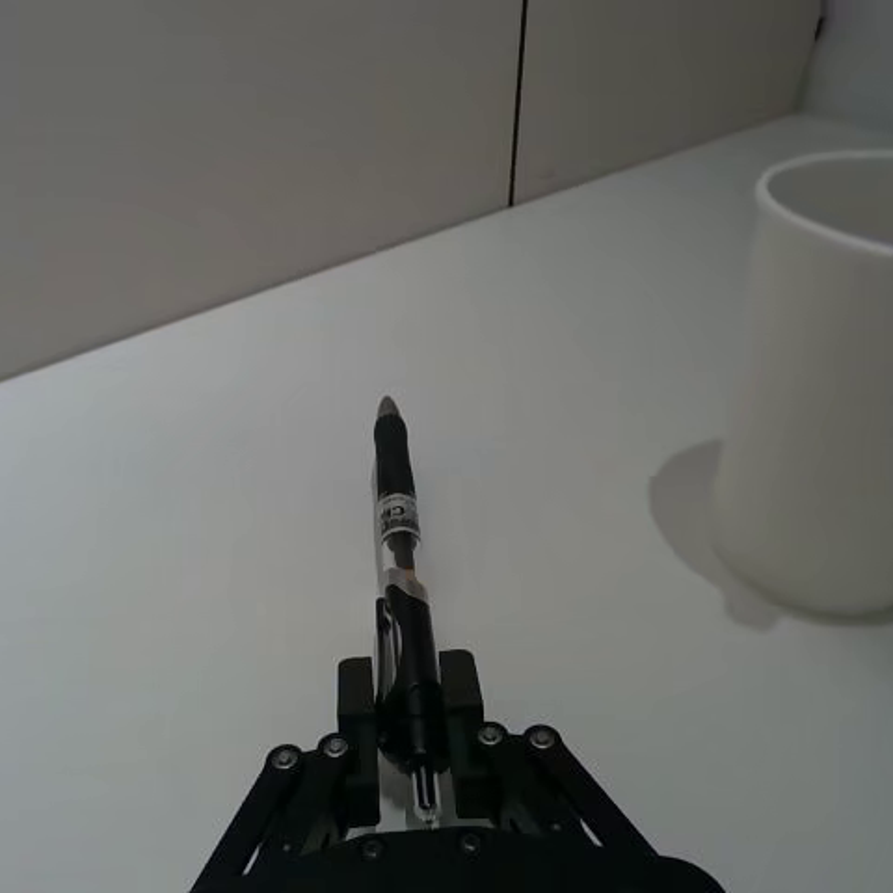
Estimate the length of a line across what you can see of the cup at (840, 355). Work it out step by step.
True size ≈ 13.6 cm
Edges: (840, 151), (840, 614)
Size in pixels = 614 − 151 = 463 px
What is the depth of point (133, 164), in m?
0.34
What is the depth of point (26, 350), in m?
0.35
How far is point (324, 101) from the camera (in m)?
0.39
